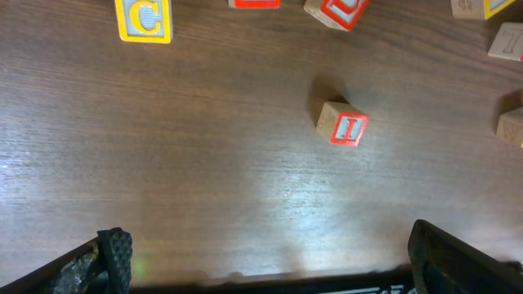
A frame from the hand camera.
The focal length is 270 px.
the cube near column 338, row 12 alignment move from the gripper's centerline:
0.054 meters right, 0.076 meters up
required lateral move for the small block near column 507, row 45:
Right
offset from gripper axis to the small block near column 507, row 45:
0.231 meters right, 0.050 meters up
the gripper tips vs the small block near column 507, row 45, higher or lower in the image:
Lower
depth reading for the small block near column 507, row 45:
0.247 meters
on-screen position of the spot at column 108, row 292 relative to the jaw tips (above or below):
Below
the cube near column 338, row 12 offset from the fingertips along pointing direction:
0.135 meters
